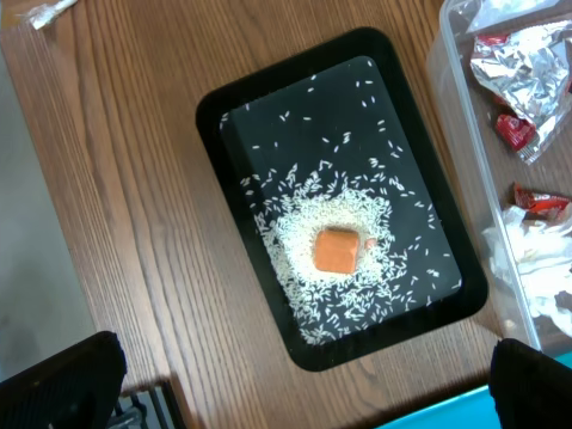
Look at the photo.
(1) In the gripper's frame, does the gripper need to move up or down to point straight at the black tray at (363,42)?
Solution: The gripper should go up.
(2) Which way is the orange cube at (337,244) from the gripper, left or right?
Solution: Right, that's it.
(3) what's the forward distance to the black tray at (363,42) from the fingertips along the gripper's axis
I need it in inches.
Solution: Estimated 13.0 inches.
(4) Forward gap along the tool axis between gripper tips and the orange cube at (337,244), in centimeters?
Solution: Looks like 23.7 centimeters.
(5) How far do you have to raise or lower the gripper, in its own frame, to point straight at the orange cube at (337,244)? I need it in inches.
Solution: Shift 4.2 inches down.
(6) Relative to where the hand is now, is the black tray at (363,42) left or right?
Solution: It's right for the black tray at (363,42).
